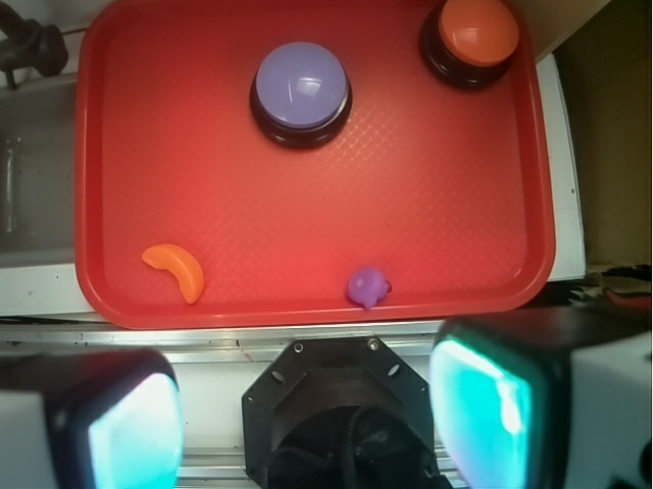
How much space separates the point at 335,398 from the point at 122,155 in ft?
0.874

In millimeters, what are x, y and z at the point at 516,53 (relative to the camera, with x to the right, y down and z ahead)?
(193, -183, 294)

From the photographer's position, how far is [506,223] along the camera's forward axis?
29.4 cm

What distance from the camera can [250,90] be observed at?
0.296 m

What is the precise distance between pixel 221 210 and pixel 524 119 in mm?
284

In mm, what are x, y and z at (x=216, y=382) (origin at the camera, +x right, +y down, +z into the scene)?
(-78, 112, 279)

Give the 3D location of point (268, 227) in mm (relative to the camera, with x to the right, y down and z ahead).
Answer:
(-35, -19, 290)

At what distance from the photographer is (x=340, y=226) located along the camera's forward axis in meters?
0.291

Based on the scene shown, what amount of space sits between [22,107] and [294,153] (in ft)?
0.873

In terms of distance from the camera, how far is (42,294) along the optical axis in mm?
283

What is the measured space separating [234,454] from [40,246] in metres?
0.251

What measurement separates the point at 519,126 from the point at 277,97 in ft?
0.727

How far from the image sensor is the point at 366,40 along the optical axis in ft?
0.983

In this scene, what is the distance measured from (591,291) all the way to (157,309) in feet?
1.283

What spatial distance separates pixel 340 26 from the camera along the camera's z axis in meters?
0.300

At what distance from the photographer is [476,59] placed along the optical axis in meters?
0.270

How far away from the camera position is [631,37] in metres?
0.231

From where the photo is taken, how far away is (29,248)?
0.939ft
